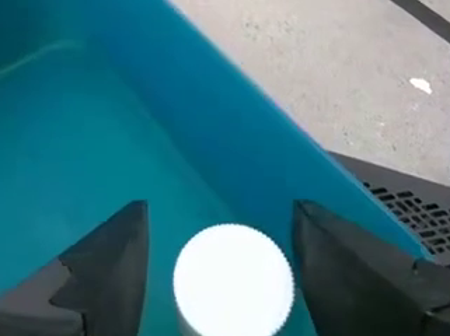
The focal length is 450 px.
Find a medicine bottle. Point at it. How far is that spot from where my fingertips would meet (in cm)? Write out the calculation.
Where the fingertips would meet: pixel (219, 217), depth ~ 10.9 cm
Medicine bottle: pixel (233, 286), depth ~ 9.3 cm
Ahead = object depth - fingertip depth = 9.3 - 10.9 = -1.6 cm
Right of the fingertips ~ 0.1 cm
Down from the fingertips ~ 1.2 cm
Straight-line distance = sqrt(ahead**2 + right**2 + down**2) = sqrt((-1.6)**2 + 0.1**2 + 1.2**2) = 2.0 cm
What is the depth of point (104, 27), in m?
0.186
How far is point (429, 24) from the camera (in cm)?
135.8
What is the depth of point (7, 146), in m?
0.185
